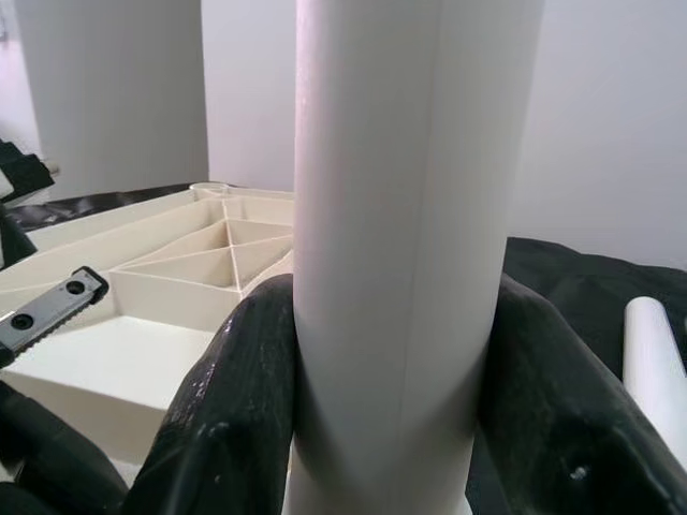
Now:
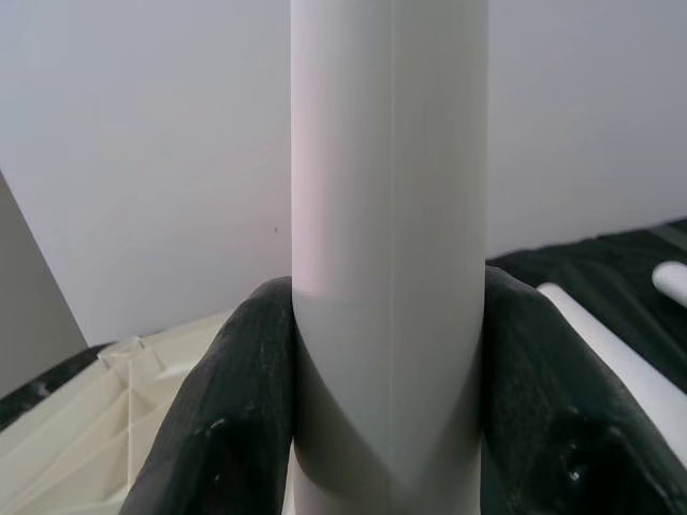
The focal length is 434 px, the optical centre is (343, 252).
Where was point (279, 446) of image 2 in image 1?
on the gripper
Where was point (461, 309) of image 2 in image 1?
moved
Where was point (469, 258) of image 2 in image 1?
moved
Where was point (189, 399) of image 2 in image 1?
on the gripper
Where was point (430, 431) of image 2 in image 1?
moved
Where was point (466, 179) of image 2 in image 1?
moved
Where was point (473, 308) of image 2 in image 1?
moved
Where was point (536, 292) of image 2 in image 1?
on the gripper
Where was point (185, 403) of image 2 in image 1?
on the gripper
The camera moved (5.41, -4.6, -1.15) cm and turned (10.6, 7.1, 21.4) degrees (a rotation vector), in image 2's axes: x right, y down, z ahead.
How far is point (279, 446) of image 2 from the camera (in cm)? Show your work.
In image 1: it moves with the camera, so can't triangulate
Estimated depth ≈ 6.3 cm
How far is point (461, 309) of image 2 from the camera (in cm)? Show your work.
In image 1: it moved, so can't triangulate
Estimated depth ≈ 7.0 cm
